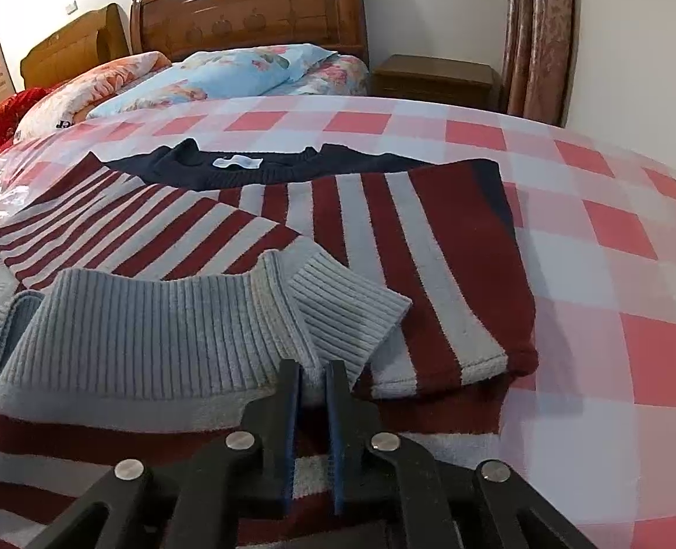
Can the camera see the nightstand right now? yes
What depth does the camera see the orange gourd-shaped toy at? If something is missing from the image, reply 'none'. none
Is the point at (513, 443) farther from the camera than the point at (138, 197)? no
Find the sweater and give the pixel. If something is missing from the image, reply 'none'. (372, 233)
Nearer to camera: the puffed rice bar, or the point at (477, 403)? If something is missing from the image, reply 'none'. none
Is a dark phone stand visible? no
